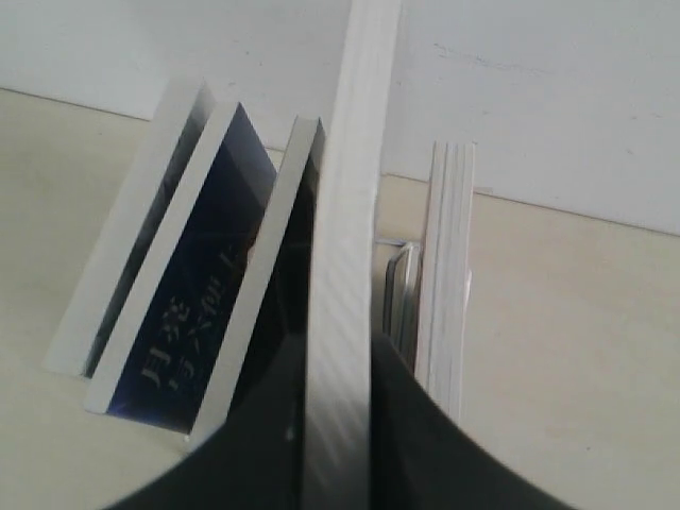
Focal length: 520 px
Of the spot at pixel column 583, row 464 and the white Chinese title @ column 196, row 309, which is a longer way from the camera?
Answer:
spot at pixel column 583, row 464
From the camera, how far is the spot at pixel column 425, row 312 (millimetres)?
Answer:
188
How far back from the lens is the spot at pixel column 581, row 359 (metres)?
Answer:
0.378
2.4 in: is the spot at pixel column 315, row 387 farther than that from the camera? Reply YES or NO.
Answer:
YES.
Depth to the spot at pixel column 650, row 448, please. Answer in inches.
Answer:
13.7
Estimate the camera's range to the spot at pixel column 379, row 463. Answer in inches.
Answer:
3.2
